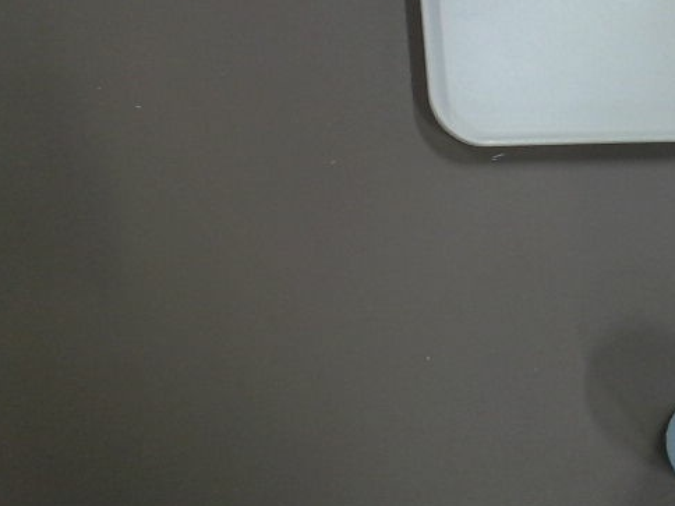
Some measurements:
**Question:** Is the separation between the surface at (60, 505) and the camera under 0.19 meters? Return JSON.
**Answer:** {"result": false}

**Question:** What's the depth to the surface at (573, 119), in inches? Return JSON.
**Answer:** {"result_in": 16.4}

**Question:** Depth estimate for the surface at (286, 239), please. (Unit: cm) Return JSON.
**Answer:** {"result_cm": 38.4}

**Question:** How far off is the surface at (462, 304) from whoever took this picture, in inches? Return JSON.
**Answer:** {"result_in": 15.6}

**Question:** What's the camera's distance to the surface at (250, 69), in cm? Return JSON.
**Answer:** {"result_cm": 39.3}

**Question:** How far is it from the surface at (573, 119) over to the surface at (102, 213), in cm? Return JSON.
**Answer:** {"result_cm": 29.8}

